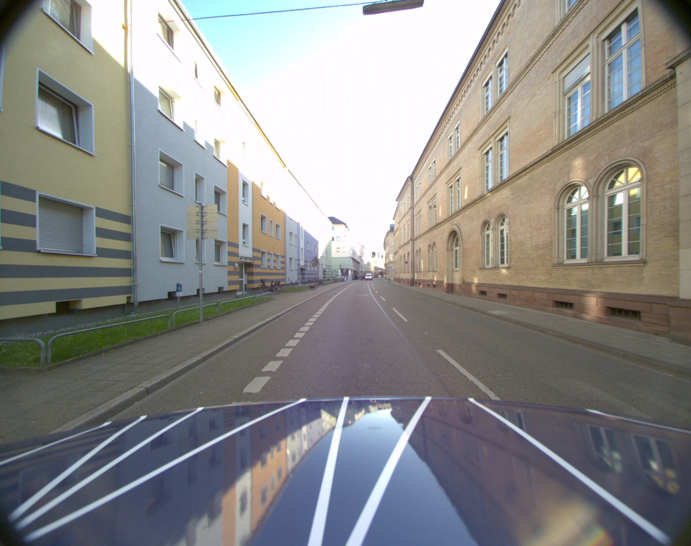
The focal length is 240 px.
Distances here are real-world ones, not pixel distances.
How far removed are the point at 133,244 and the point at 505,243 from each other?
51.0 feet

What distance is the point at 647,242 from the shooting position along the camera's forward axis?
5903 mm

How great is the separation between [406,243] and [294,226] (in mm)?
15966

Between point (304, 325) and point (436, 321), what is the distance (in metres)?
4.61

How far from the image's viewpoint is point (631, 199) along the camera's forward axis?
6.56 m

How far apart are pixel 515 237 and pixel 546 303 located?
3.34 metres

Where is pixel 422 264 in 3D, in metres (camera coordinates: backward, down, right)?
(-27.13, -1.24, 8.46)

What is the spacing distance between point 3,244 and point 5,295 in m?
1.03

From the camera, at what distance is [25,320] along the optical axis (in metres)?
5.25

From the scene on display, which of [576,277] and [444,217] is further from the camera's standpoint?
[444,217]

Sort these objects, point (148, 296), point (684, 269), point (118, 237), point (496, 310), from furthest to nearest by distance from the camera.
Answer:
point (496, 310) → point (148, 296) → point (118, 237) → point (684, 269)

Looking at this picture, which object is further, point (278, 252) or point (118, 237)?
point (278, 252)

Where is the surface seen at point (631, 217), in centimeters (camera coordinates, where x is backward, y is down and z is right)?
(-658, -158, 772)

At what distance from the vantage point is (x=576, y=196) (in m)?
8.39

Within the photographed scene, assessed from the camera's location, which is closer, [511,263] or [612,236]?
[612,236]

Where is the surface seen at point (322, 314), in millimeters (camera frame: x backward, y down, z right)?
(-10159, 1607, -1026)

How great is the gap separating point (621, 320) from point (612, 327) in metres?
0.36

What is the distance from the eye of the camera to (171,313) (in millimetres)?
8994

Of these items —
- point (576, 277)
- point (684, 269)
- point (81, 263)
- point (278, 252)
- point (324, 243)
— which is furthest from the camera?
point (324, 243)

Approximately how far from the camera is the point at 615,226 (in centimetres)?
712

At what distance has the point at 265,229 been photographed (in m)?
19.4

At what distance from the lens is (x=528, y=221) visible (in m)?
10.1

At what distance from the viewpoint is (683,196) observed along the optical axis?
4.96 m
